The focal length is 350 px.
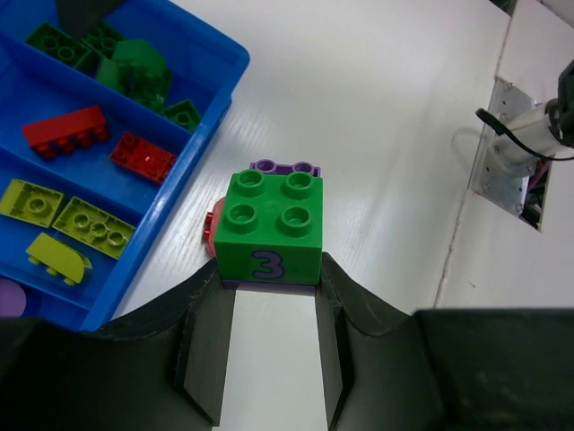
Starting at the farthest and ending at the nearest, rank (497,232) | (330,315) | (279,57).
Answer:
(497,232), (279,57), (330,315)

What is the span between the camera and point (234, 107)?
1.293 ft

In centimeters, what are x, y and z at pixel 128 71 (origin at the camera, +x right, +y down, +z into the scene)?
(-15.0, -13.4, 32.4)

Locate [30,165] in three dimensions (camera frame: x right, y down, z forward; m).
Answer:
(-0.209, -0.040, 0.279)

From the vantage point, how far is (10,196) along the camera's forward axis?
290mm

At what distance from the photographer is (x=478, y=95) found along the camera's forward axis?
1.692 feet

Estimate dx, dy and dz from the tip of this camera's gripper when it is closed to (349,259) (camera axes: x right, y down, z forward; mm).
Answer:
(73, 30, 249)

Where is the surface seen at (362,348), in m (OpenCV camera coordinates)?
(0.012, 0.021, 0.056)

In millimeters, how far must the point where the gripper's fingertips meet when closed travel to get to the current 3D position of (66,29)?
189

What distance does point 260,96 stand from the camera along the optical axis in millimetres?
407

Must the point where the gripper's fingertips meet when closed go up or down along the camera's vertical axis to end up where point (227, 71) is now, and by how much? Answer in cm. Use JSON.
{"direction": "up", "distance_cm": 15.9}

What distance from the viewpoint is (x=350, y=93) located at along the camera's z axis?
446 mm

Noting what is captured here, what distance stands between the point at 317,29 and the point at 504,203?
0.346 m

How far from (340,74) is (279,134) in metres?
0.123

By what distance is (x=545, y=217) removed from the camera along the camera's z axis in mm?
500

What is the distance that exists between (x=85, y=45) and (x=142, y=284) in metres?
0.233

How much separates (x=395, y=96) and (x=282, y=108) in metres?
0.163

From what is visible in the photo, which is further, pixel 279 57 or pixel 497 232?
pixel 497 232

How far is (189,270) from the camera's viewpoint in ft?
1.127

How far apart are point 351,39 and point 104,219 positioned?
37.7 cm

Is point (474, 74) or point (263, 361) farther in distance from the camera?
point (474, 74)

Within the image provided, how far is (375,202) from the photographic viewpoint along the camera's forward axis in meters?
0.424

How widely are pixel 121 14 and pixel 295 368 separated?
0.382m

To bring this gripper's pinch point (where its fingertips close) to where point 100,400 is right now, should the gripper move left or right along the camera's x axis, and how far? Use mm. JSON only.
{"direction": "left", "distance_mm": 20}

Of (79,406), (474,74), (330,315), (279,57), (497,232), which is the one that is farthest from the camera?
(474,74)

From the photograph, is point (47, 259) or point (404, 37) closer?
point (47, 259)

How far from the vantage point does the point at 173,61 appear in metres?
0.357
